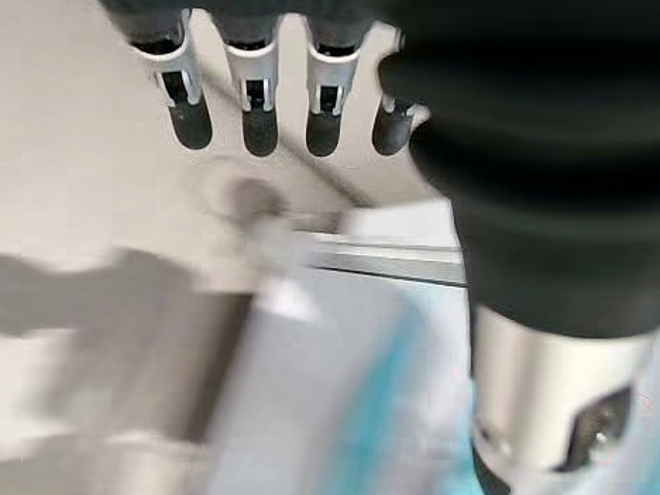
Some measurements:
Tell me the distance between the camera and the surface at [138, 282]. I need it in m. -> about 0.696 m
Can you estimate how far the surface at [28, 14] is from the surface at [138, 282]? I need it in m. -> about 0.416 m
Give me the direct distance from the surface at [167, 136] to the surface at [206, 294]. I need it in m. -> about 0.285 m
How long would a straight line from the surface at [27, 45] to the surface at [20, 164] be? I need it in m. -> about 0.169 m
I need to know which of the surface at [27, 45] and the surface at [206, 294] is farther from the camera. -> the surface at [206, 294]
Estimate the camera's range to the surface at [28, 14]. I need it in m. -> about 0.602 m
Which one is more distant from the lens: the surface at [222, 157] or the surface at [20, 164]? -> the surface at [222, 157]
